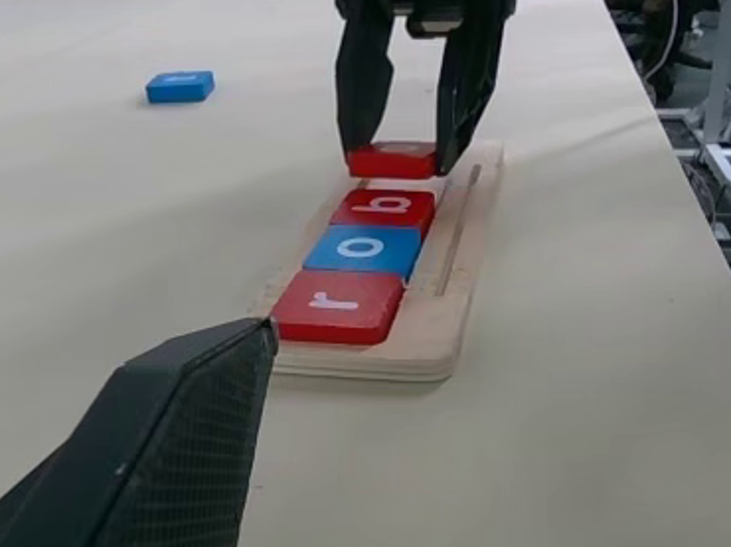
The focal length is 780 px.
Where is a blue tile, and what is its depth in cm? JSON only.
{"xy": [346, 247], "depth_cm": 23.5}
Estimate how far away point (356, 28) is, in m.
0.28
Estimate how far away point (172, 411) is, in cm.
6.9
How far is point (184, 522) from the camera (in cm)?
7.1
